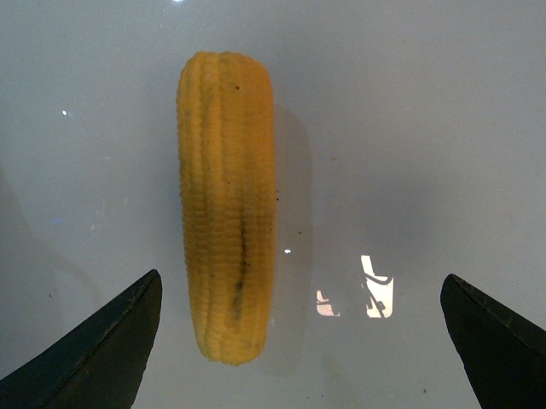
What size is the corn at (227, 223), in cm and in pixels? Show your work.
True size ≈ 15.0 cm
Edge pixels: (223, 53), (232, 364)
Size in pixels = √((232 − 223)² + (364 − 53)²) = 311 px
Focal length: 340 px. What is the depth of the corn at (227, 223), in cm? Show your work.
Distance = focal length × true size ÷ size in pixels = 340 × 15.0 ÷ 311 = 16.4 cm
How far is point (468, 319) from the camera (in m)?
0.088
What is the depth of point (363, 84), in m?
0.196
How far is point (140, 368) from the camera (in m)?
0.088
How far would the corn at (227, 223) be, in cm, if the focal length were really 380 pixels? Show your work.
Distance = focal length × true size ÷ size in pixels = 380 × 15.0 ÷ 311 = 18.3 cm
